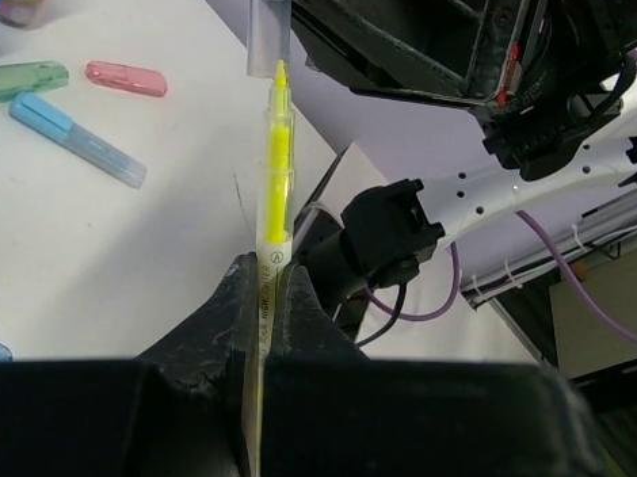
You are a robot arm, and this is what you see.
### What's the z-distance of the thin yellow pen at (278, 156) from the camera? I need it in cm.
It's about 12.6 cm away.

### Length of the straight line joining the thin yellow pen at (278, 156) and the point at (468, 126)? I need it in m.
About 0.660 m apart.

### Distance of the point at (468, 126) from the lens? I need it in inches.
28.9 in or so.

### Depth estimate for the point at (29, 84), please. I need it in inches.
It's about 16.1 in away.

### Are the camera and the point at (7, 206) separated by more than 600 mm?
no

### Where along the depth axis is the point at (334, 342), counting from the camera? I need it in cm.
It's roughly 8.9 cm from the lens.

